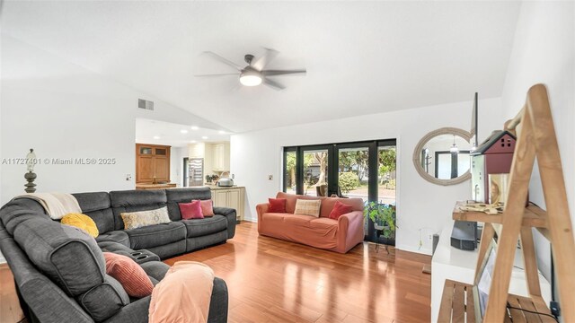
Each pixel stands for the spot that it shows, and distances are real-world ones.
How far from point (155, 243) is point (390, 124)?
4072mm

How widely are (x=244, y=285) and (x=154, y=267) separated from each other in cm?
107

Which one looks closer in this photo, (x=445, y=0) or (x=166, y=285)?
(x=166, y=285)

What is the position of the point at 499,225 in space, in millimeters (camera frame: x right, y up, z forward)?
(969, -294, 1165)

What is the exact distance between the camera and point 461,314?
1.19m

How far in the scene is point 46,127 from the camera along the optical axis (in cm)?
397

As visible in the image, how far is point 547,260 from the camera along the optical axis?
125cm

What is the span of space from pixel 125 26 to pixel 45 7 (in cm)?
79

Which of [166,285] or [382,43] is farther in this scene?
[382,43]

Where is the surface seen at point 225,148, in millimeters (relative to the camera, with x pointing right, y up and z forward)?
(-1969, 417, 8141)

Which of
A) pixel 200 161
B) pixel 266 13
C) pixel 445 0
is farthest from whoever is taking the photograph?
pixel 200 161

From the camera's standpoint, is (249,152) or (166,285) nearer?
(166,285)

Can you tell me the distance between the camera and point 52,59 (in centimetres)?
382

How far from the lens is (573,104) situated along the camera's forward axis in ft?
3.03

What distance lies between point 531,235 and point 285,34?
2.63m

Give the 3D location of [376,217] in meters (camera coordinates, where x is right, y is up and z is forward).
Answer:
(1.51, -0.95, 4.29)

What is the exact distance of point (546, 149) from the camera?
0.86 meters

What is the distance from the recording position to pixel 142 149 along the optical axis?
8.73 meters

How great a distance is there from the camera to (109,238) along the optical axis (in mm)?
3082

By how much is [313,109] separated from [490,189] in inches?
141

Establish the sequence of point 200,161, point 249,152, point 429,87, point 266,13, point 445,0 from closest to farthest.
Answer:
1. point 445,0
2. point 266,13
3. point 429,87
4. point 249,152
5. point 200,161

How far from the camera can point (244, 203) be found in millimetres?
6395

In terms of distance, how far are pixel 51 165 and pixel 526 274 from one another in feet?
18.5
